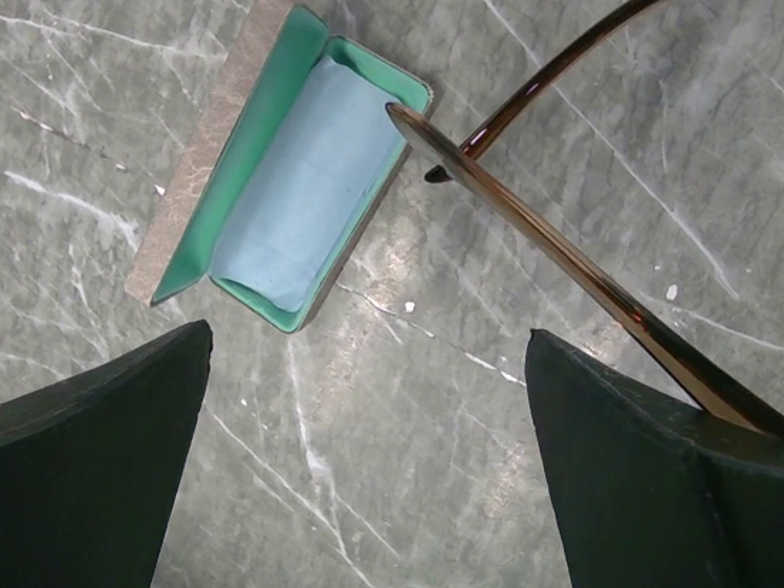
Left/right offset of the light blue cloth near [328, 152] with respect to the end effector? 3.0 centimetres left
